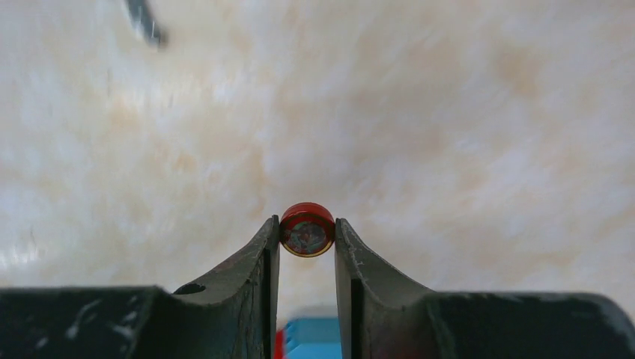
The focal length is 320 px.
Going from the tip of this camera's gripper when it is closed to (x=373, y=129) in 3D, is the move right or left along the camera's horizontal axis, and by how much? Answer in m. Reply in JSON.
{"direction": "right", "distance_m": 0.043}

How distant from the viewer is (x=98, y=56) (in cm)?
20.3

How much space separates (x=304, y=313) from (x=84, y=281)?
6.55 inches

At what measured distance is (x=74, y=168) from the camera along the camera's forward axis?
21.8 centimetres

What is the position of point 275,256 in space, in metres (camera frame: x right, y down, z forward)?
(-0.014, 0.025, 0.109)

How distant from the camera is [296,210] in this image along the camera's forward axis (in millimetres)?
136

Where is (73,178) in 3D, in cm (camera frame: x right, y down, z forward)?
(-16.8, -0.2, 21.9)

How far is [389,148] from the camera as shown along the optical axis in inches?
9.20

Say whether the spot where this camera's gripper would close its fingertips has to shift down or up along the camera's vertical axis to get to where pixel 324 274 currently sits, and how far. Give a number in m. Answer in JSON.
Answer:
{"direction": "down", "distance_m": 0.052}

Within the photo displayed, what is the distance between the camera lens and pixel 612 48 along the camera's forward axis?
0.23 m

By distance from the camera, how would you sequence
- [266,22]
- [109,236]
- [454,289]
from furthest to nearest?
[454,289]
[109,236]
[266,22]

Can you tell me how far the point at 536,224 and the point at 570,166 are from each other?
0.05 m

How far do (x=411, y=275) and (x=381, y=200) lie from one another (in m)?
0.07

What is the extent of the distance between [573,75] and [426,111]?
0.11 meters

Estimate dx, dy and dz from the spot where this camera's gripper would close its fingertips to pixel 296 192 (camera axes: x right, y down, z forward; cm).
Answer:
(-1.2, -1.3, 8.6)

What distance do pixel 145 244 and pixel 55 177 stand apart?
74 mm

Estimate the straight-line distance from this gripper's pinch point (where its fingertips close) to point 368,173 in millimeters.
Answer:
101

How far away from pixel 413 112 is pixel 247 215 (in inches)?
5.53

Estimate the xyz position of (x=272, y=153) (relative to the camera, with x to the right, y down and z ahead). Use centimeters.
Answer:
(-3.1, -2.0, 22.7)

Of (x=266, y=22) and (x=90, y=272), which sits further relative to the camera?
(x=90, y=272)

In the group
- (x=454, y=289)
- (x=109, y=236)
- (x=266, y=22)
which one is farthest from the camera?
(x=454, y=289)

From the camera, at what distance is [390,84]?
0.22 metres

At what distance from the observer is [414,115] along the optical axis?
0.23 meters

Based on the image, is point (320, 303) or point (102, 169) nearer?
point (102, 169)

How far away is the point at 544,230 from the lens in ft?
0.86

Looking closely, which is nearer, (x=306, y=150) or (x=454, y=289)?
(x=306, y=150)

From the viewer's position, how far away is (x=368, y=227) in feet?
0.81
